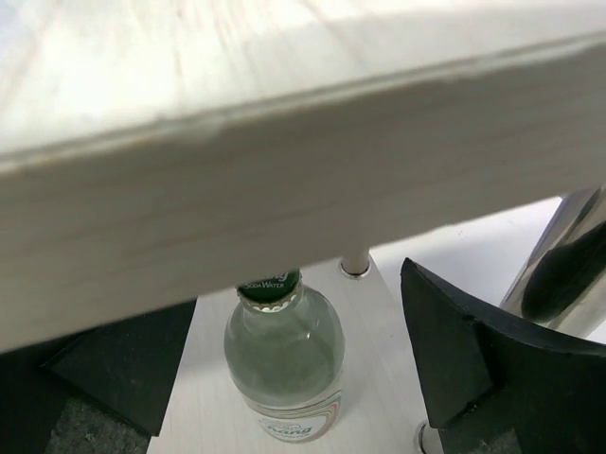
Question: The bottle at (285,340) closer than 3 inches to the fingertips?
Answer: yes

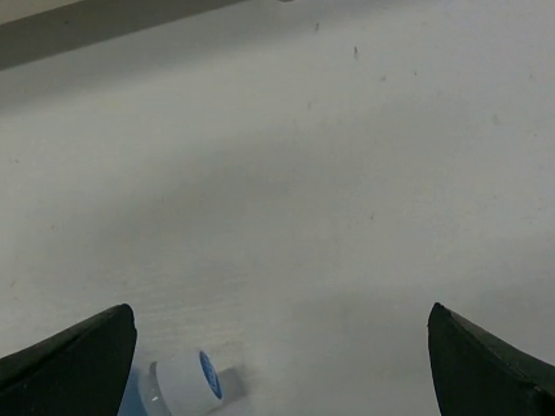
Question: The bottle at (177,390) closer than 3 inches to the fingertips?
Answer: no

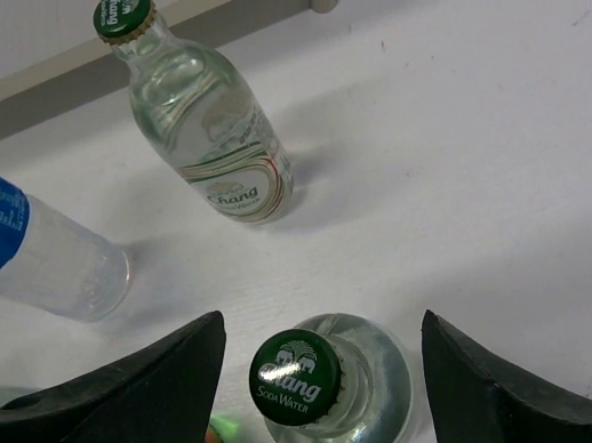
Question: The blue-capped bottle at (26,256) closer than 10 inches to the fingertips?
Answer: yes

